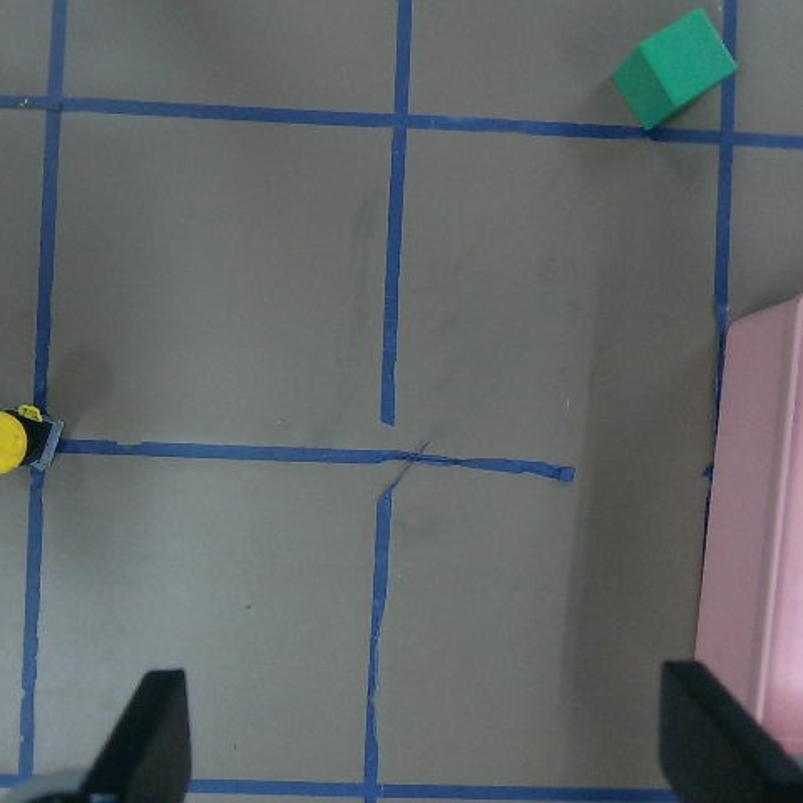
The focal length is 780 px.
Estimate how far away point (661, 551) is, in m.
0.554
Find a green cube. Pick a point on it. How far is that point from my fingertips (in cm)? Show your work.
Where the fingertips would meet: at (419, 684), depth ≈ 16.0 cm
Green cube: at (680, 62), depth ≈ 50.0 cm
Ahead = object depth - fingertip depth = 50.0 - 16.0 = 34.0 cm
Right of the fingertips ≈ 19.4 cm
Down from the fingertips ≈ -27.8 cm
Total distance = sqrt(ahead^2 + right^2 + down^2) = sqrt(34.0^2 + 19.4^2 + (-27.8)^2) = 48.0 cm
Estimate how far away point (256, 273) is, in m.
0.545
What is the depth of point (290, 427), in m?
0.546
